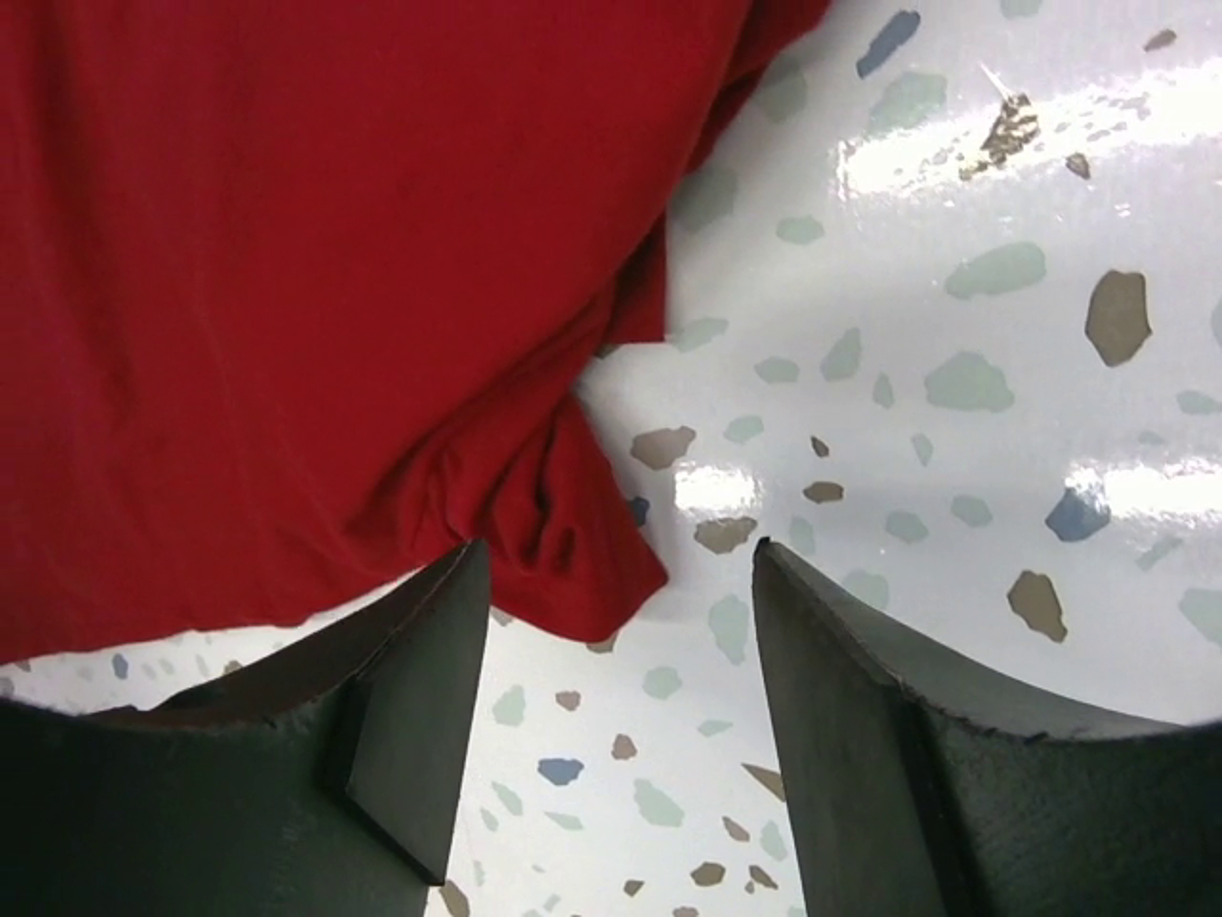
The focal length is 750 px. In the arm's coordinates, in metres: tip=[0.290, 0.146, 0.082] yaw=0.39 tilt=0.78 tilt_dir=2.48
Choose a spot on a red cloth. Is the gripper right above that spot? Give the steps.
Red cloth: at (316, 239)
Spot straight below the gripper: (732, 483)
Gap right in the image ≈ -0.121 m
Gap up in the image ≈ 0.069 m
Image right, in the arm's axes = (cos(yaw), sin(yaw)) = (cos(0.39), sin(0.39)) = (0.925, 0.380)
Image up, in the arm's axes = (-sin(yaw), cos(yaw)) = (-0.380, 0.925)
Move = gap right * image right + gap up * image up = -0.121 * (0.925, 0.380) + 0.069 * (-0.380, 0.925) = (-0.138, 0.018) m
Goal = tip + move = (0.290, 0.146) + (-0.138, 0.018) = (0.152, 0.164) m
Distance to move = sqrt((-0.138)^2 + 0.018^2) = 0.139 m
Lined up (within 0.02 m)? 0.139 >= 0.02, so no
